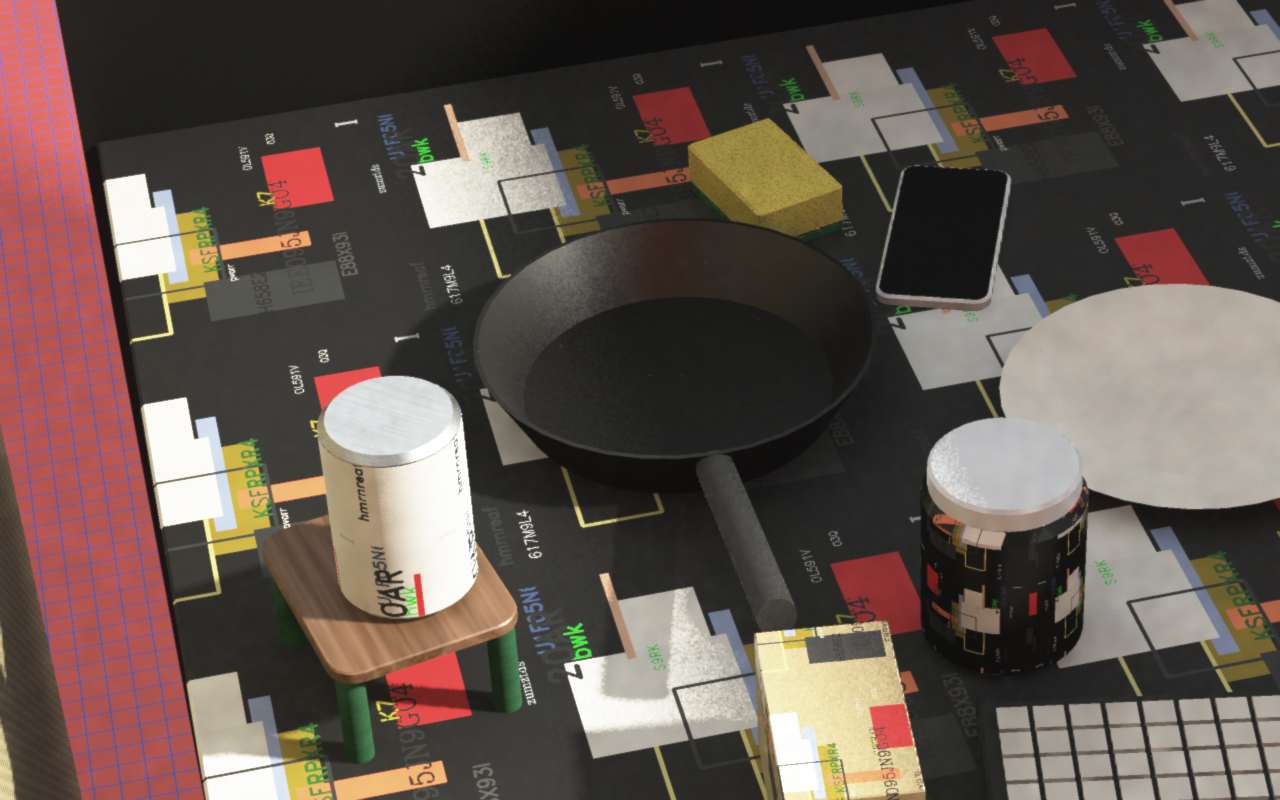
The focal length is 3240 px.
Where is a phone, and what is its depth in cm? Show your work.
Location: (944, 238)
Edge pixels: (889, 228), (999, 247)
Span in the image = sqrt((999 - 889)**2 + (247 - 228)**2) = 112 px
Physical span ~ 7.2 cm
Depth = focal length * physical span / span in the image = 3240 * 7.2 / 112 = 208.3 cm
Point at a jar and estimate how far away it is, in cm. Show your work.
Location: (1003, 546)
Edge pixels: (1004, 418), (1004, 675)
Span in the image = 675 - 418 = 257 px
Physical span ~ 13.7 cm
Depth = focal length * physical span / span in the image = 3240 * 13.7 / 257 = 172.7 cm
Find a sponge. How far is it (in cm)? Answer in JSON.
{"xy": [765, 182], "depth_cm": 205.9}
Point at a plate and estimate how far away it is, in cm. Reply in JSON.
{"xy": [1159, 392], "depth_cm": 191.6}
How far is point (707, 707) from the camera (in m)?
1.726
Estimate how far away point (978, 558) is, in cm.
168.0
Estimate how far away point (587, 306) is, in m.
2.004
